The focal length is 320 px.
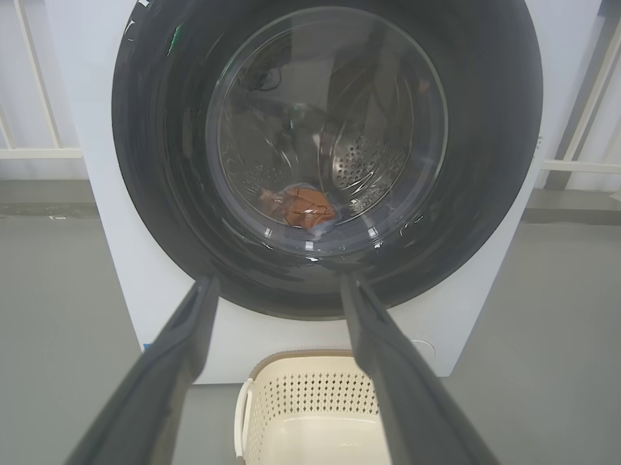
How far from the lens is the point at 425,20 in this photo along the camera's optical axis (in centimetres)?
33.3

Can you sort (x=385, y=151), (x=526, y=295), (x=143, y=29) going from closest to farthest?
(x=143, y=29) → (x=385, y=151) → (x=526, y=295)

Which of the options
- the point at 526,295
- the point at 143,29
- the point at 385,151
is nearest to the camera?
the point at 143,29

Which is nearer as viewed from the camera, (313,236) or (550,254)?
(313,236)

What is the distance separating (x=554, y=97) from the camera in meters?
0.399

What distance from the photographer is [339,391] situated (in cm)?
55.1

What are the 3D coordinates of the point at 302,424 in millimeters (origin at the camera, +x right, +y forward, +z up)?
(-14, 549, -348)

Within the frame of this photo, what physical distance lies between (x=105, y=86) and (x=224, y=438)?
1.816ft

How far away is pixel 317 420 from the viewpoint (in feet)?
1.824

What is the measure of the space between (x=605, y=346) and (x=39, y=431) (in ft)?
4.056

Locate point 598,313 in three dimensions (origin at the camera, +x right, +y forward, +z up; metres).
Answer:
(0.811, 0.898, -0.229)

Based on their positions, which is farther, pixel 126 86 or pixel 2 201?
pixel 2 201

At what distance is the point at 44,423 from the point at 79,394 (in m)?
0.068

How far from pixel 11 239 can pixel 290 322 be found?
1.121m

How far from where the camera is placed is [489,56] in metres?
0.345

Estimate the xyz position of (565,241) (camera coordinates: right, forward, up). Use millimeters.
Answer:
(1011, 1286, -36)

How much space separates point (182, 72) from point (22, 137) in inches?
46.56

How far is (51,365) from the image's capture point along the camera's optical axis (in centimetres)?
60.0

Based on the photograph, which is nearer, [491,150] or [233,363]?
[491,150]

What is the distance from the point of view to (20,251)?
0.944 m

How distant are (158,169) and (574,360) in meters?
0.946

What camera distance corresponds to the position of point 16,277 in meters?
0.830

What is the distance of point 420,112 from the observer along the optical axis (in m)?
0.408
